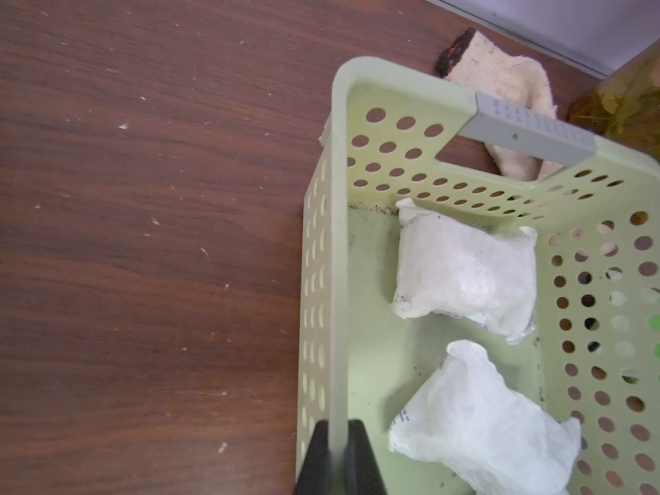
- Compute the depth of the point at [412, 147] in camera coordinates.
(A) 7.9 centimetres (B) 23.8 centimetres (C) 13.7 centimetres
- C
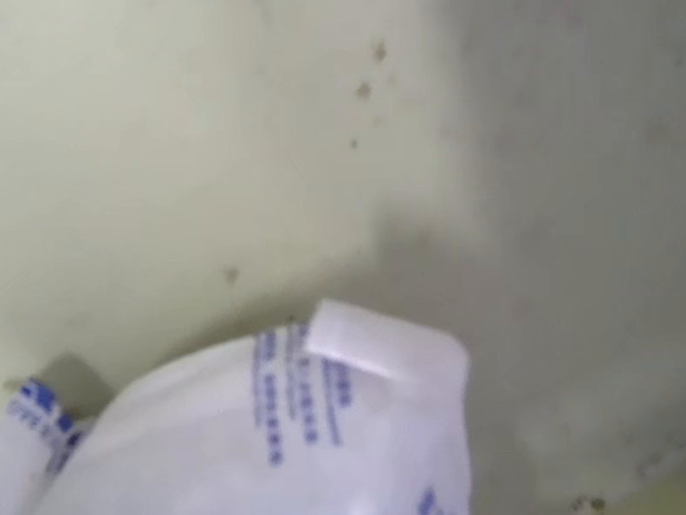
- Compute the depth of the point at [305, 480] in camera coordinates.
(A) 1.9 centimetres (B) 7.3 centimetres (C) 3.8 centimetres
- B
